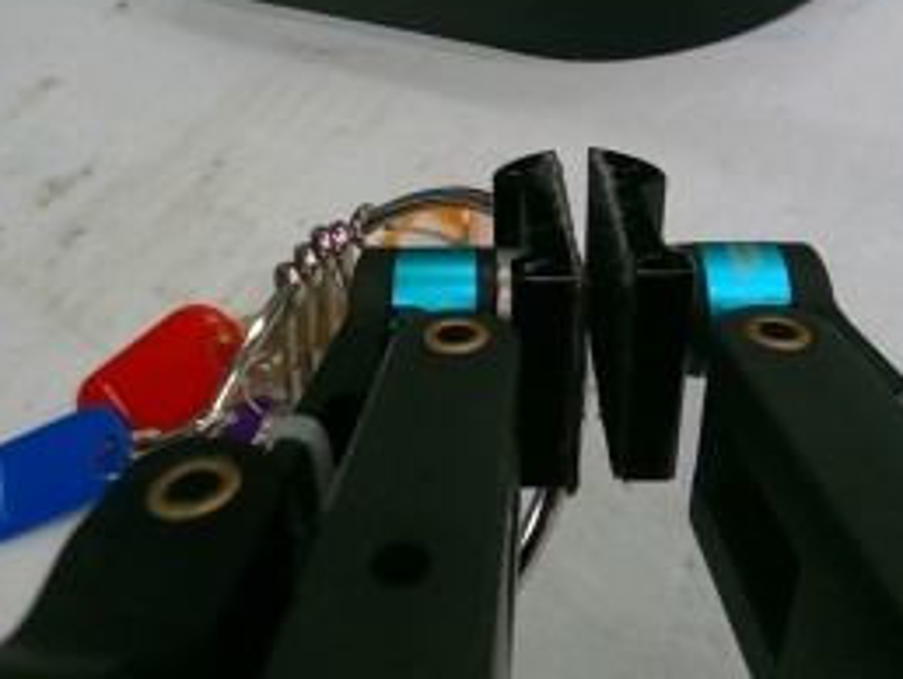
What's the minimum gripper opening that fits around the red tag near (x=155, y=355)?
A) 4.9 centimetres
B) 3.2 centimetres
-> B) 3.2 centimetres
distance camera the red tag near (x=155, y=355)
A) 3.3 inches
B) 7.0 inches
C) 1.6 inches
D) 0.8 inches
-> B) 7.0 inches
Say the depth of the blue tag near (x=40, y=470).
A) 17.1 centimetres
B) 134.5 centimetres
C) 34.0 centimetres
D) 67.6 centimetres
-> A) 17.1 centimetres
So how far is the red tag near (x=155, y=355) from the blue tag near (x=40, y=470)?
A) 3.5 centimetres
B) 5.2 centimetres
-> A) 3.5 centimetres
